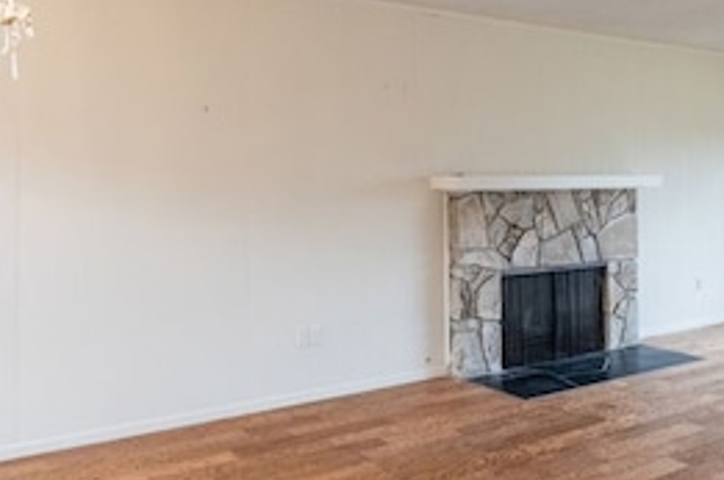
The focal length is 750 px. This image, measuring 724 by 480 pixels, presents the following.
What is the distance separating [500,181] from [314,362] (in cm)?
179

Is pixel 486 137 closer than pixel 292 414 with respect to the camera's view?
No

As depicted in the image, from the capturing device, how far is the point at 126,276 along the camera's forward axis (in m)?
4.07

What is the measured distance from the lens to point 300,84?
4.59 m

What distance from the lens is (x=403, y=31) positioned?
502 centimetres

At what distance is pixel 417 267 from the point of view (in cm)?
522

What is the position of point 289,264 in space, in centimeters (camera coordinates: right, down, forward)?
(-46, 13, 465)

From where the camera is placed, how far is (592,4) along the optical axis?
5.02 meters

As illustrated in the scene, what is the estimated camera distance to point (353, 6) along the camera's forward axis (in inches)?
188

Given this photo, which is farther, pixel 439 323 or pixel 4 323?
pixel 439 323

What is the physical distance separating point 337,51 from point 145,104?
1.33 m

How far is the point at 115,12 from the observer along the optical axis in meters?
3.89

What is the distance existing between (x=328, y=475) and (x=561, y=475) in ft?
3.62

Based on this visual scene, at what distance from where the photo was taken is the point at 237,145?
4.37 metres

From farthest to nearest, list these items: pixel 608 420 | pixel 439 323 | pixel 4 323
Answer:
pixel 439 323, pixel 608 420, pixel 4 323

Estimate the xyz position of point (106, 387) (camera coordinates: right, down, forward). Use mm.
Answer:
(-1380, 769, 4069)

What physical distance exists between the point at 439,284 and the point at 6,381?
2.82m

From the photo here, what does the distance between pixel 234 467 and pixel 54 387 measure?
3.42 ft

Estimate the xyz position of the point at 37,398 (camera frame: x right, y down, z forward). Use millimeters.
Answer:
(-1671, 790, 3873)

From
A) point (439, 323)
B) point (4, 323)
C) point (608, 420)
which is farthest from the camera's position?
point (439, 323)

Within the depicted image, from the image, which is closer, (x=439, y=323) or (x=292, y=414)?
(x=292, y=414)

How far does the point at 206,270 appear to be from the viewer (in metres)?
4.32

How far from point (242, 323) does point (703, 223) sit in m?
4.72
